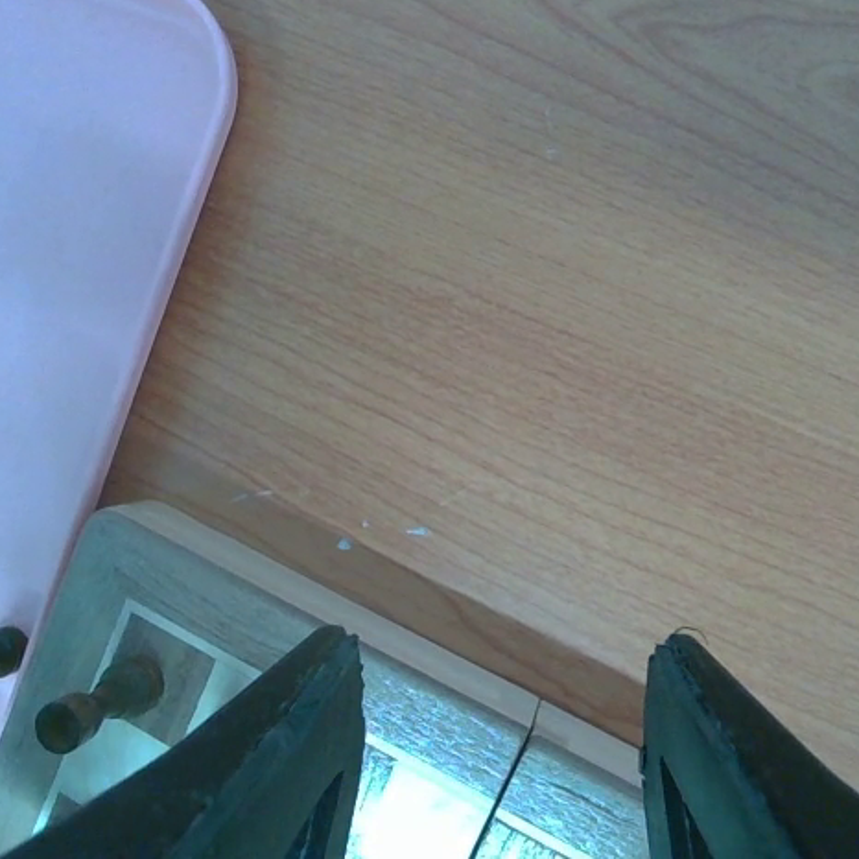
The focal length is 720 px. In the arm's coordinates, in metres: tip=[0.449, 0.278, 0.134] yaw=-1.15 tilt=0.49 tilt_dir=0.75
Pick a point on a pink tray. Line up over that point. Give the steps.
Pink tray: at (72, 94)
Going straight down, the gripper lands at: (581, 534)
Offset right in the picture: about -0.166 m
Offset up in the picture: about 0.140 m
Picture right, in the arm's axes = (cos(yaw), sin(yaw)) = (cos(-1.15), sin(-1.15)) = (0.408, -0.913)
Picture up, in the arm's axes = (-sin(yaw), cos(yaw)) = (0.913, 0.408)
Move = offset right * picture right + offset up * picture up = -0.166 * (0.408, -0.913) + 0.140 * (0.913, 0.408) = (0.060, 0.209) m
Target = tip + move = (0.449, 0.278) + (0.060, 0.209) = (0.509, 0.487) m
Distance to move = sqrt(0.060^2 + 0.209^2) = 0.217 m
Lined up already (within 0.02 m)? 0.217 >= 0.02, so no
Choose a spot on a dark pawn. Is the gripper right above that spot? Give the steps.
Dark pawn: at (129, 688)
Going straight down, the gripper lands at: (581, 534)
Offset right in the picture: about -0.122 m
Offset up in the picture: about -0.043 m
Picture right, in the arm's axes = (cos(yaw), sin(yaw)) = (cos(-1.15), sin(-1.15)) = (0.408, -0.913)
Picture up, in the arm's axes = (-sin(yaw), cos(yaw)) = (0.913, 0.408)
Move = offset right * picture right + offset up * picture up = -0.122 * (0.408, -0.913) + (-0.043) * (0.913, 0.408) = (-0.089, 0.094) m
Target = tip + move = (0.449, 0.278) + (-0.089, 0.094) = (0.360, 0.372) m
Distance to move = sqrt((-0.089)^2 + 0.094^2) = 0.129 m
Lined up (within 0.02 m)? 0.129 >= 0.02, so no
